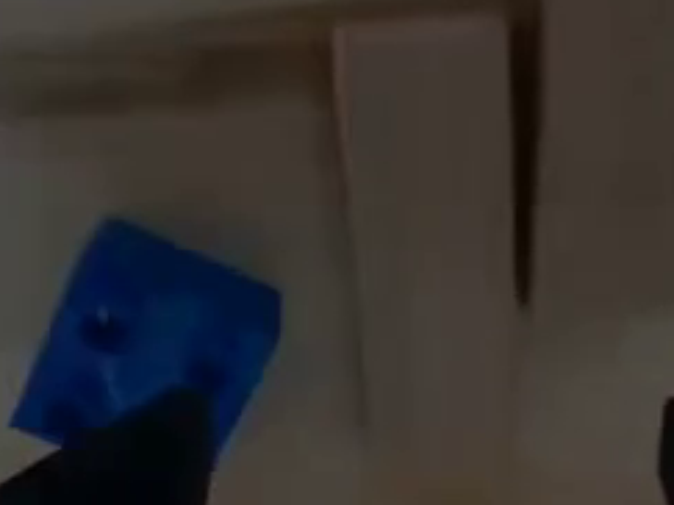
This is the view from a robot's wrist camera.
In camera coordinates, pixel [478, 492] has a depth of 16.8 cm.
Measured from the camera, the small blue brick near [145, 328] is 13.5 cm away.
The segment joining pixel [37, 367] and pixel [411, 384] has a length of 6.3 cm.
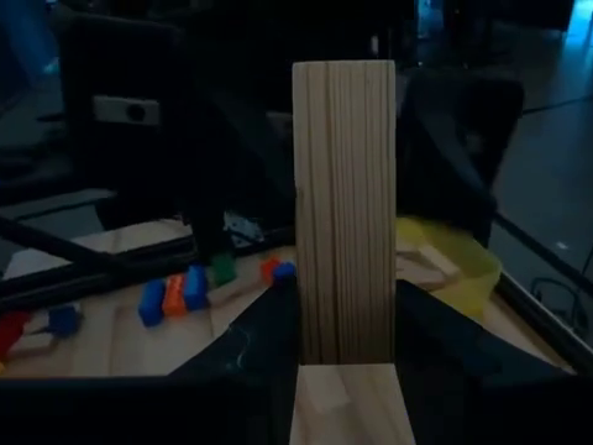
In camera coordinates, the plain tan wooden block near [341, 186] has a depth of 9.4 cm.
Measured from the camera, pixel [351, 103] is 9.1 cm away.
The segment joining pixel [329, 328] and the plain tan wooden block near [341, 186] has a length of 3.4 cm.
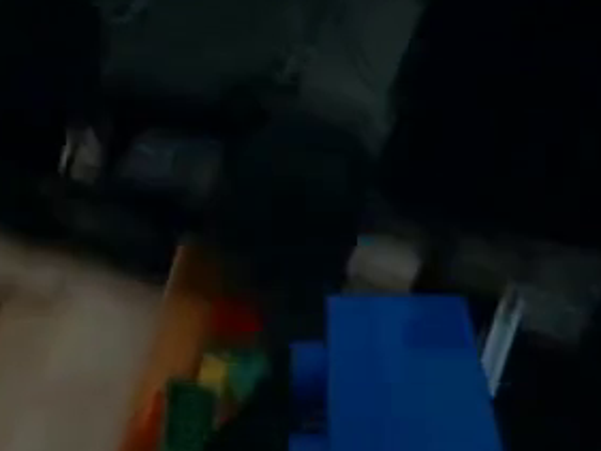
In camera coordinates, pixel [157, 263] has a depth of 53.1 cm.
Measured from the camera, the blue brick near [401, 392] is 7.9 cm away.
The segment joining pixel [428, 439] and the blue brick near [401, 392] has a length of 0.7 cm.
